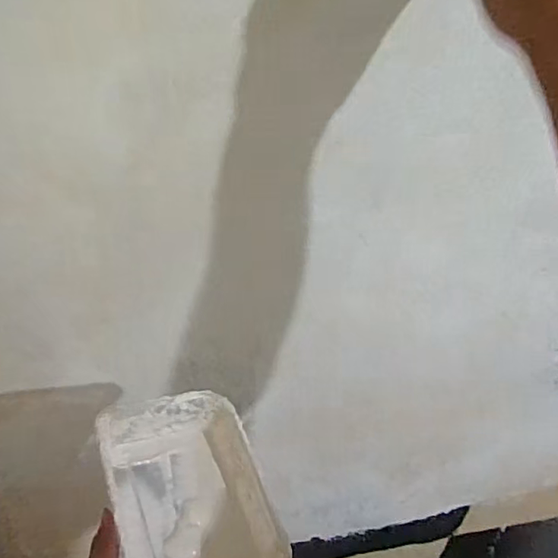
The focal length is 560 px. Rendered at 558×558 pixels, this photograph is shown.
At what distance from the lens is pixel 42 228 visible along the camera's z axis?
47.9 centimetres

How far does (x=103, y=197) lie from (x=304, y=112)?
180mm

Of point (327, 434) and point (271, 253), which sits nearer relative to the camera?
point (271, 253)

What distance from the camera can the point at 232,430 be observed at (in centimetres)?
47.6

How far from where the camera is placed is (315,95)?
1.524ft

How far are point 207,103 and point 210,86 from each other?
1.3cm

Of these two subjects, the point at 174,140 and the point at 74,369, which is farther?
the point at 74,369

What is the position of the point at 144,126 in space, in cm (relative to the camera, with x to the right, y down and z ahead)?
(-10.5, -11.7, 45.1)

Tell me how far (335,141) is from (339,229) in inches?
3.56

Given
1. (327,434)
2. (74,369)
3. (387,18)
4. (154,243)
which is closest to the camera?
(387,18)

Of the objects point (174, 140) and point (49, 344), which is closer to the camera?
point (174, 140)

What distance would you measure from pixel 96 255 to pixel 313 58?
0.249 meters

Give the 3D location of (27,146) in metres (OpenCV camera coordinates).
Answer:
(-0.188, -0.097, 0.433)

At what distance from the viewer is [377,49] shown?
0.451m

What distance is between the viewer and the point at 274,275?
1.864ft

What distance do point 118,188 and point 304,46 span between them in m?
0.185

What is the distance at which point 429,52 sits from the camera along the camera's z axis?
1.479 feet

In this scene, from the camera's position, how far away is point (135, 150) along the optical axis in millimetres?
459

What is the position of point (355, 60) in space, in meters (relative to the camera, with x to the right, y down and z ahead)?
(0.060, -0.169, 0.454)

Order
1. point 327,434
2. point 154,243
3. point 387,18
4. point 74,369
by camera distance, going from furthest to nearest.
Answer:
point 327,434 > point 74,369 > point 154,243 > point 387,18

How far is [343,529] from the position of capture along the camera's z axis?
0.932 metres

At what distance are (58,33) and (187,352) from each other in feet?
1.080

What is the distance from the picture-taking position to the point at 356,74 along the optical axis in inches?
18.11
